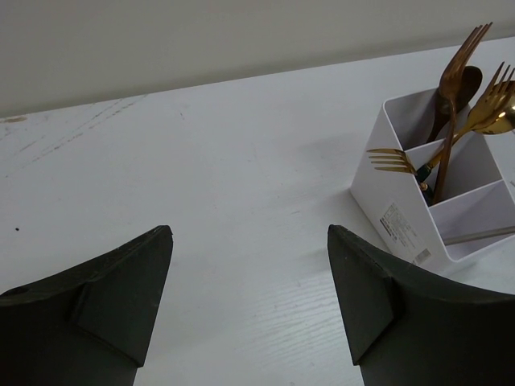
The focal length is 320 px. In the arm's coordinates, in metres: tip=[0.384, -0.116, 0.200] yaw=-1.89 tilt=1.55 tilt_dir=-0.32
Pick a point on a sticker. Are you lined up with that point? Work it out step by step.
Sticker: pixel (401, 232)
Going straight down, the gripper lands at: (248, 335)
Gap right in the picture ≈ 0.154 m
Gap up in the picture ≈ 0.089 m
Picture right, in the arm's axes = (cos(yaw), sin(yaw)) = (cos(-1.89), sin(-1.89)) = (-0.314, -0.949)
Picture up, in the arm's axes = (-sin(yaw), cos(yaw)) = (0.949, -0.314)
Move = gap right · picture right + gap up · picture up = 0.154 · (-0.314, -0.949) + 0.089 · (0.949, -0.314) = (0.036, -0.174) m
Goal = tip + move = (0.384, -0.116) + (0.036, -0.174) = (0.420, -0.290) m
Distance to move = √(0.036² + (-0.174)²) = 0.178 m
Lined up (within 0.02 m)? 0.178 ≥ 0.02, so no
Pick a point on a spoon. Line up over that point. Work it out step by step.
Spoon: pixel (472, 75)
Going straight down, the gripper lands at: (248, 335)
Gap right in the picture ≈ 0.206 m
Gap up in the picture ≈ 0.187 m
Picture right, in the arm's axes = (cos(yaw), sin(yaw)) = (cos(-1.89), sin(-1.89)) = (-0.314, -0.949)
Picture up, in the arm's axes = (-sin(yaw), cos(yaw)) = (0.949, -0.314)
Move = gap right · picture right + gap up · picture up = 0.206 · (-0.314, -0.949) + 0.187 · (0.949, -0.314) = (0.113, -0.254) m
Goal = tip + move = (0.384, -0.116) + (0.113, -0.254) = (0.497, -0.370) m
Distance to move = √(0.113² + (-0.254)²) = 0.278 m
Lined up already (within 0.02 m)? 0.278 ≥ 0.02, so no
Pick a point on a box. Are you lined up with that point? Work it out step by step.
Box: pixel (478, 204)
Going straight down, the gripper lands at: (248, 335)
Gap right in the picture ≈ 0.234 m
Gap up in the picture ≈ 0.110 m
Picture right, in the arm's axes = (cos(yaw), sin(yaw)) = (cos(-1.89), sin(-1.89)) = (-0.314, -0.949)
Picture up, in the arm's axes = (-sin(yaw), cos(yaw)) = (0.949, -0.314)
Move = gap right · picture right + gap up · picture up = 0.234 · (-0.314, -0.949) + 0.110 · (0.949, -0.314) = (0.031, -0.257) m
Goal = tip + move = (0.384, -0.116) + (0.031, -0.257) = (0.415, -0.373) m
Distance to move = √(0.031² + (-0.257)²) = 0.259 m
Lined up (within 0.02 m)? 0.259 ≥ 0.02, so no
